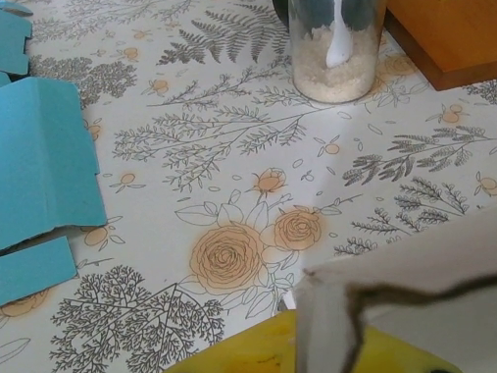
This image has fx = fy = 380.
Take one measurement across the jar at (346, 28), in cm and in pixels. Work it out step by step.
Actual size ≈ 6.0 cm
Edge pixels: (289, 28), (381, 28)
Apparent size = 381 - 289 = 92 px
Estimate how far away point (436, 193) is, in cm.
22.9
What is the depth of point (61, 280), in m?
0.199
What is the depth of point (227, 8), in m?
0.368
